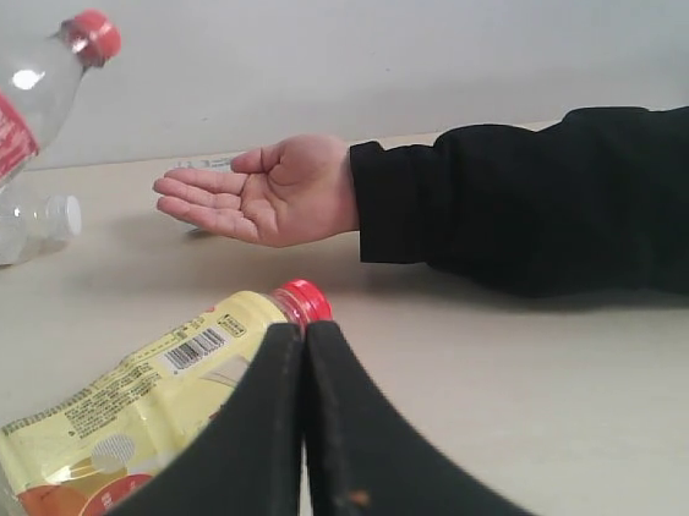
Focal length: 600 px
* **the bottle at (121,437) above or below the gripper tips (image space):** below
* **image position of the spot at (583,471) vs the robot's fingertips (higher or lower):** lower
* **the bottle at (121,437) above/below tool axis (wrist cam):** 86 mm down
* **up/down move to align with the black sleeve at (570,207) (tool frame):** 55 mm down
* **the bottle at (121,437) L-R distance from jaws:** 65 mm to the left
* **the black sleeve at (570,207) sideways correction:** 162 mm to the right
